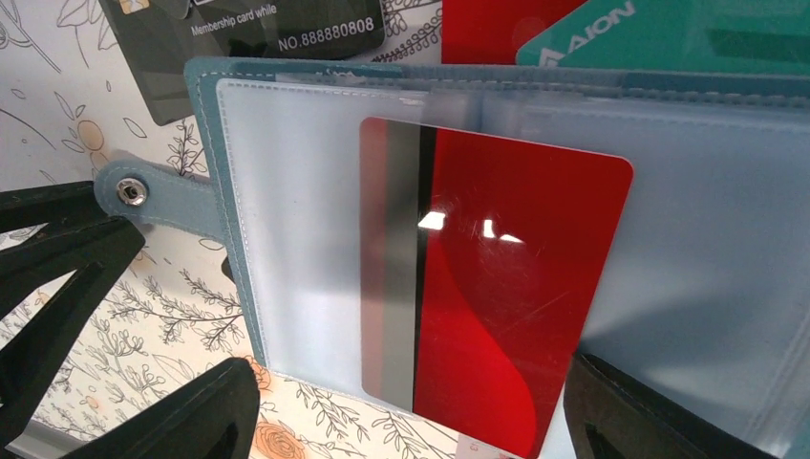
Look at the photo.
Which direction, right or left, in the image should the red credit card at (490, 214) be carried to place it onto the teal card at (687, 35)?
Right.
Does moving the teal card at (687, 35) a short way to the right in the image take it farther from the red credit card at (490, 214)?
Yes.
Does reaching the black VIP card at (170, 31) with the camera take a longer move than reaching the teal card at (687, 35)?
Yes.
